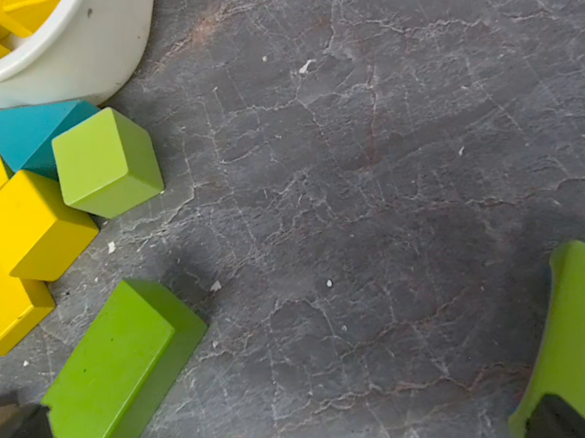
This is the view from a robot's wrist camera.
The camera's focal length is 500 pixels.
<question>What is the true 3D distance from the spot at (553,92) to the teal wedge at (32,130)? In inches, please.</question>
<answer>8 inches</answer>
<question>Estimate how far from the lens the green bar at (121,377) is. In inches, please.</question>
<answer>7 inches</answer>
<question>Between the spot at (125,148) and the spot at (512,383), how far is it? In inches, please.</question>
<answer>6 inches</answer>
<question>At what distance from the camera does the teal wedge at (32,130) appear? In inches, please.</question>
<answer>8 inches</answer>
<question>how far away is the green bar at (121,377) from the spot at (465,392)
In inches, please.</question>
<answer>5 inches</answer>
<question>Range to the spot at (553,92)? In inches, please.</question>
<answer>7 inches</answer>
